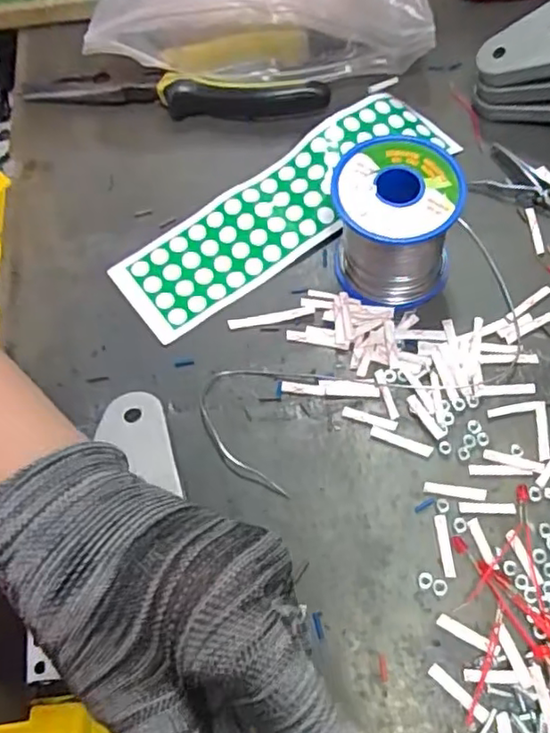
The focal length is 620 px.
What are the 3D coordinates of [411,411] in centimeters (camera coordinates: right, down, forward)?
(7.4, 2.5, 31.3)

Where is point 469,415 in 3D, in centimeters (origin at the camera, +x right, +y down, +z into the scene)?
(10.4, 2.7, 30.9)

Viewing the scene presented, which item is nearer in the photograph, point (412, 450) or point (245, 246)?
point (412, 450)

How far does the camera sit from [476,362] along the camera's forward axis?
1.058 feet

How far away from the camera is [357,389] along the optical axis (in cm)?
32.3

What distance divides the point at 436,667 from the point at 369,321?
0.179m

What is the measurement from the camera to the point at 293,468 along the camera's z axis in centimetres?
30.5

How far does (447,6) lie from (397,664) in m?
0.460

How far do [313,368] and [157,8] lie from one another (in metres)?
0.222

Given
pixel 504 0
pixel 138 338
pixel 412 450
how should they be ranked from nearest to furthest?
1. pixel 412 450
2. pixel 138 338
3. pixel 504 0

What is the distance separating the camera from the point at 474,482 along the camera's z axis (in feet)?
0.962

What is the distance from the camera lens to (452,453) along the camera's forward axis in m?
0.301

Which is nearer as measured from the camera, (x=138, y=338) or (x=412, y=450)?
(x=412, y=450)

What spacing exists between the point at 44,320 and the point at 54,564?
0.648 ft

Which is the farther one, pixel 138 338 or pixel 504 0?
pixel 504 0

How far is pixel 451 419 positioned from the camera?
308 mm

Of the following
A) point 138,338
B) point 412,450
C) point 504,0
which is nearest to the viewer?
point 412,450

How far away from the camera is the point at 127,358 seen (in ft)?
1.158

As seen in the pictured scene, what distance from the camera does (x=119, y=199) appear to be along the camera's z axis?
0.402m

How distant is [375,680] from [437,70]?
38.7 centimetres

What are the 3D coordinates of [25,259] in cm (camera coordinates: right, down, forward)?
(-13.5, -5.8, 38.5)

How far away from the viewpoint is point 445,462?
0.985 ft

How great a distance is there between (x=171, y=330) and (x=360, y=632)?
0.619ft
